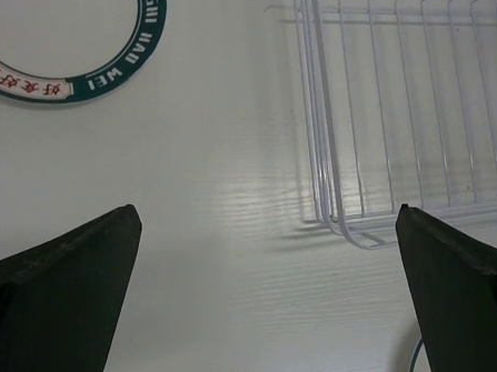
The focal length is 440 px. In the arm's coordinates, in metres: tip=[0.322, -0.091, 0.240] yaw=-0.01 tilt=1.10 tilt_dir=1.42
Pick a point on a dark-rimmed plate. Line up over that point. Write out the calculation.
Dark-rimmed plate: at (49, 0)
Spot straight below the gripper: (206, 239)
Gap right in the picture: about -0.136 m
Gap up in the picture: about 0.195 m
Picture right, in the arm's axes = (cos(yaw), sin(yaw)) = (cos(-0.01), sin(-0.01)) = (1.000, -0.010)
Picture up, in the arm's axes = (-sin(yaw), cos(yaw)) = (0.010, 1.000)
Move = gap right * picture right + gap up * picture up = -0.136 * (1.000, -0.010) + 0.195 * (0.010, 1.000) = (-0.134, 0.196) m
Target = tip + move = (0.322, -0.091) + (-0.134, 0.196) = (0.188, 0.105) m
Distance to move = sqrt((-0.134)^2 + 0.196^2) = 0.237 m
Lined up before the move (within 0.02 m)? 0.237 >= 0.02, so no
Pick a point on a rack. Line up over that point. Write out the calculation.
Rack: at (437, 61)
Spot straight below the gripper: (206, 239)
Gap right in the picture: about 0.230 m
Gap up in the picture: about 0.181 m
Picture right, in the arm's axes = (cos(yaw), sin(yaw)) = (cos(-0.01), sin(-0.01)) = (1.000, -0.010)
Picture up, in the arm's axes = (-sin(yaw), cos(yaw)) = (0.010, 1.000)
Move = gap right * picture right + gap up * picture up = 0.230 * (1.000, -0.010) + 0.181 * (0.010, 1.000) = (0.232, 0.179) m
Target = tip + move = (0.322, -0.091) + (0.232, 0.179) = (0.554, 0.088) m
Distance to move = sqrt(0.232^2 + 0.179^2) = 0.293 m
Lined up before the move (within 0.02 m)? 0.293 >= 0.02, so no
